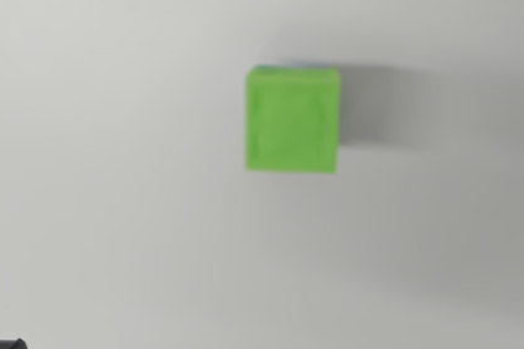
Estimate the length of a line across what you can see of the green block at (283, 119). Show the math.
Real size: about 5.2 cm
Endpoints: (247, 118), (338, 121)
Size in the image = sqrt((338 - 247)^2 + (121 - 118)^2) = 91 px
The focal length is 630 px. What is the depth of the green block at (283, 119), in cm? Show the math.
Distance = focal length * real size / size in the image = 630 * 5.2 / 91 = 36.0 cm
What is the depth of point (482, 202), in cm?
48.0
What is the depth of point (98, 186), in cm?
48.1
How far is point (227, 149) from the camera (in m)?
0.47
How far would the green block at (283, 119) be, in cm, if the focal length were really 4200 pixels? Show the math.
Distance = focal length * real size / size in the image = 4200 * 5.2 / 91 = 240.0 cm
